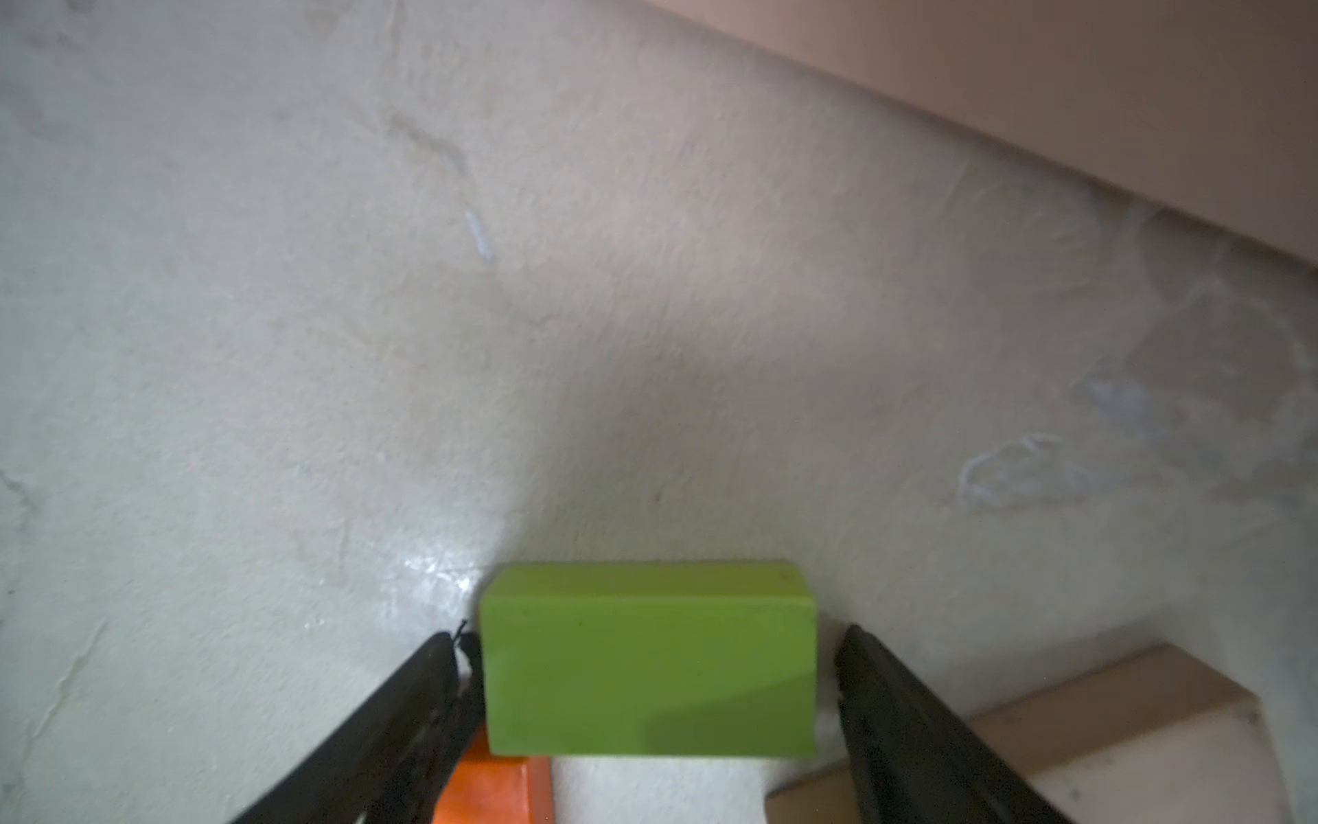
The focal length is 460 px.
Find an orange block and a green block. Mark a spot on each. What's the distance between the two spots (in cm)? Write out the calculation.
Orange block: at (501, 791), depth ≈ 9.1 cm
Green block: at (638, 659), depth ≈ 8.5 cm
Gap across the image ≈ 3.8 cm
Depth gap = 9.1 − 8.5 = 0.6 cm
Distance = √(gap across the image² + depth gap²) = √(3.8² + 0.6²) = 3.8 cm
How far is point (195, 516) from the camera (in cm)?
10.3
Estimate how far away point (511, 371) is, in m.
0.10
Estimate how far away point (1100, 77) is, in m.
0.08
